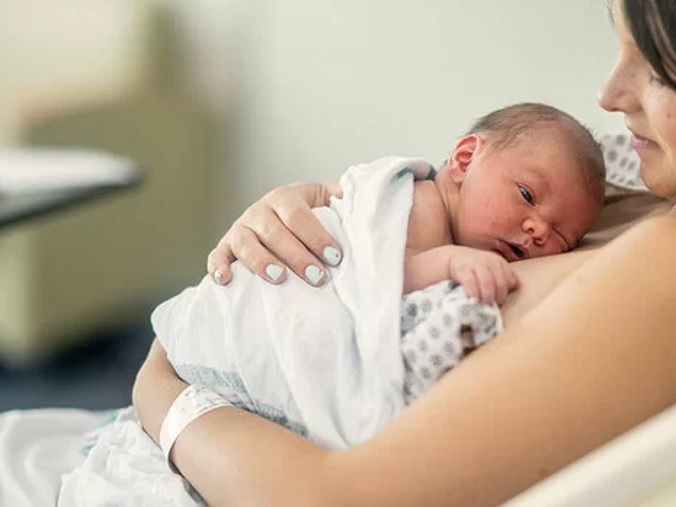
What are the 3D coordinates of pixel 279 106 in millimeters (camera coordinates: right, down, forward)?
(-135, -341, 2767)

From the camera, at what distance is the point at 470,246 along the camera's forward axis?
102 centimetres

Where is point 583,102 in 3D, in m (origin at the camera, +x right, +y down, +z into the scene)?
(0.23, -0.14, 1.12)

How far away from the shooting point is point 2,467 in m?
1.09

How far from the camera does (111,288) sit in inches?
122

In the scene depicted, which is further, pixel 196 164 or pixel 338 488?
pixel 196 164

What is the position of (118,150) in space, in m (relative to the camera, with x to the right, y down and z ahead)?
(-0.60, -0.28, 3.27)

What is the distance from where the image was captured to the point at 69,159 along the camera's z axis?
2.59 metres

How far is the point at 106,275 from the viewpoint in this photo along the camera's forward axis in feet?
10.2

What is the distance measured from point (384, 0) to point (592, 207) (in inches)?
37.2

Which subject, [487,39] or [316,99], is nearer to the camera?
[487,39]

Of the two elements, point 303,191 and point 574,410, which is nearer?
point 574,410

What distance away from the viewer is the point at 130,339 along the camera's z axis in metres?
2.96

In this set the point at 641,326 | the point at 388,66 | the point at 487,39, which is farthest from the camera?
the point at 388,66

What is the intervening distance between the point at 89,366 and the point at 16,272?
0.29 meters

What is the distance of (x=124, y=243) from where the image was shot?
10.5 ft

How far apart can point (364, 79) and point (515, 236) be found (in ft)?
2.99

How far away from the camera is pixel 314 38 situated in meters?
2.81

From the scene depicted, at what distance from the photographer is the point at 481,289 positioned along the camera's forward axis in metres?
0.86

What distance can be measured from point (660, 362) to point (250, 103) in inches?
108

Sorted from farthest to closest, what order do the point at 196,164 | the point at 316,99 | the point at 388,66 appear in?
1. the point at 196,164
2. the point at 316,99
3. the point at 388,66

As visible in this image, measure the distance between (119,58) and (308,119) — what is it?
1485mm

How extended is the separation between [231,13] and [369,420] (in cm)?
284
